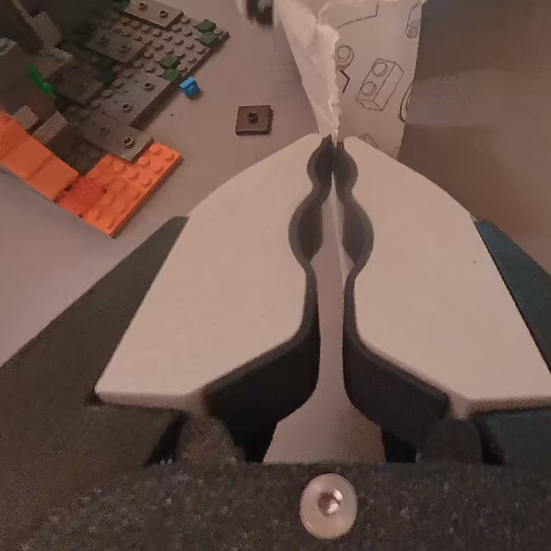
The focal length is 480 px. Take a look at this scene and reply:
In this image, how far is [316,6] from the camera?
0.430 ft

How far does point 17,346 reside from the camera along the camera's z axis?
20.8cm

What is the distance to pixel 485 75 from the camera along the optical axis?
0.215 meters

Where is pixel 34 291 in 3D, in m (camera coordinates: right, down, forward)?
(-0.096, 0.003, 0.216)

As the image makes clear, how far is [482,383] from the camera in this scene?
67 mm

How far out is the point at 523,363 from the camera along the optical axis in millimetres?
68

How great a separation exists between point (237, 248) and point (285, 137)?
0.148 m

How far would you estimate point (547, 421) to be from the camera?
6.2 cm

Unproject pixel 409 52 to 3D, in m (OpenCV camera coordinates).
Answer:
(0.040, -0.067, 0.129)

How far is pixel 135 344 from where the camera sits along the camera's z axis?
7.6 centimetres

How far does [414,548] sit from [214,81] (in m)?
0.238

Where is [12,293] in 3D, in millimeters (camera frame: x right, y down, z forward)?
(-105, 4, 218)

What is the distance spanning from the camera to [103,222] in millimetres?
216

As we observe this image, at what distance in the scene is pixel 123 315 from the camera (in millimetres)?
80
